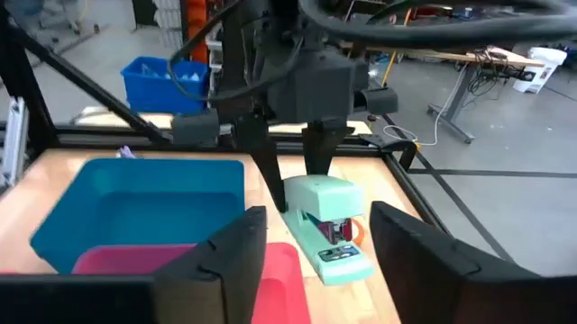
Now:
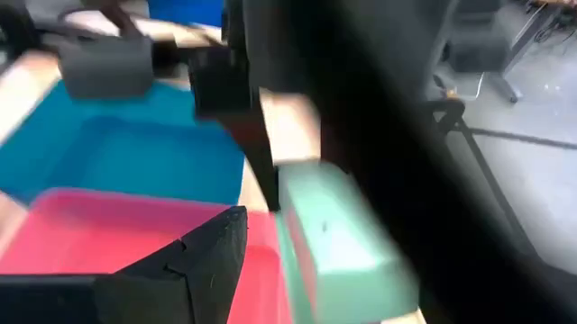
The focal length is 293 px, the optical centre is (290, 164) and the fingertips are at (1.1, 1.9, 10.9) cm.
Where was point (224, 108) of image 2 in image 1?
[249, 143]
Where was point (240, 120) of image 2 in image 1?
[259, 148]
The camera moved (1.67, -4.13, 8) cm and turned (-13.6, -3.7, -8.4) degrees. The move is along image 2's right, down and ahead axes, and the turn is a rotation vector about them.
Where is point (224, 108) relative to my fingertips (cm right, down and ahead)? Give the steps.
Match in image 1: (249, 143)
Lens distortion: small
With the camera's turn undone = (249, 143) rotated by (13.6, 3.7, 8.4) degrees = (276, 66)
Parallax in x = 276 - 224 = 52 px
Pixels from centre = 276 - 290 = -14 px
Depth = (focal length * move right - pixels from centre * move ahead) / parallax = (293 * 1.67 - (-14) * 8) / 52 = (489.31 - (-112)) / 52 = 601.31 / 52 = 11.6 cm
Right of the camera = (x - centre x) * depth / focal length = (224 - 290) * 11.6 / 293 = -2.6 cm
Down from the camera = (y - centre y) * depth / focal length = (108 - 164) * 11.6 / 293 = -2.2 cm
From the fingertips = (right, down, depth) - fingertips = (-2.6, -2.2, 11.6) - (1.1, 1.9, 10.9) = (-3.7, -4.1, 0.7) cm
If I closed now, would that point be between the fingertips? no
